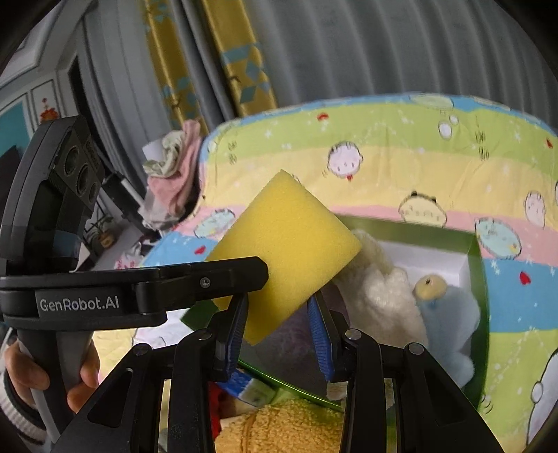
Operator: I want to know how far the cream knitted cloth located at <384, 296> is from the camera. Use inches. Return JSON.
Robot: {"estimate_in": 5.1}
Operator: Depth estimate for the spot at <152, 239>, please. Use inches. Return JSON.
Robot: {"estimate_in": 51.1}
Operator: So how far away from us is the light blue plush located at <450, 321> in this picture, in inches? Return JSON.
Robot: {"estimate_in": 3.9}
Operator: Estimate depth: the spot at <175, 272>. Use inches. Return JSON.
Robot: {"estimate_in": 3.1}
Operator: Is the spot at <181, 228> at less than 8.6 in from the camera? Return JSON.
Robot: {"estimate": false}
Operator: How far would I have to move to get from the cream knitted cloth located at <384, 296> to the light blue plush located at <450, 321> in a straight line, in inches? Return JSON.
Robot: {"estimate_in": 2.1}
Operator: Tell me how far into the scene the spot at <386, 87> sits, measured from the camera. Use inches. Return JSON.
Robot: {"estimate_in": 22.2}
